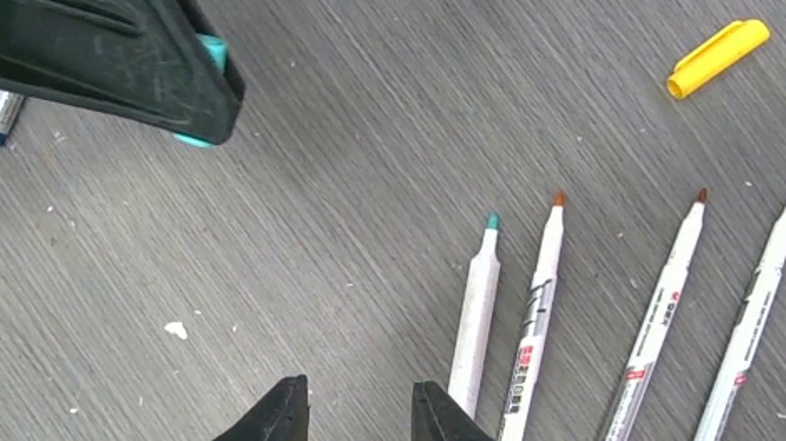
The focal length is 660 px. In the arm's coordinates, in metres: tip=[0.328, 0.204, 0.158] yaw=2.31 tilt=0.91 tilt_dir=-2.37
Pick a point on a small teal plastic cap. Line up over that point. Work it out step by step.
Small teal plastic cap: at (218, 49)
Going straight down, the gripper lands at: (378, 364)
Gap right in the picture ≈ -0.042 m
Gap up in the picture ≈ 0.095 m
Picture right, in the arm's axes = (cos(yaw), sin(yaw)) = (cos(2.31), sin(2.31)) = (-0.674, 0.739)
Picture up, in the arm's axes = (-sin(yaw), cos(yaw)) = (-0.739, -0.674)
Move = gap right * picture right + gap up * picture up = -0.042 * (-0.674, 0.739) + 0.095 * (-0.739, -0.674) = (-0.042, -0.095) m
New position = tip + move = (0.328, 0.204) + (-0.042, -0.095) = (0.286, 0.109) m
Length of the move = sqrt((-0.042)^2 + (-0.095)^2) = 0.104 m
Lined up already (within 0.02 m)? 0.104 >= 0.02, so no
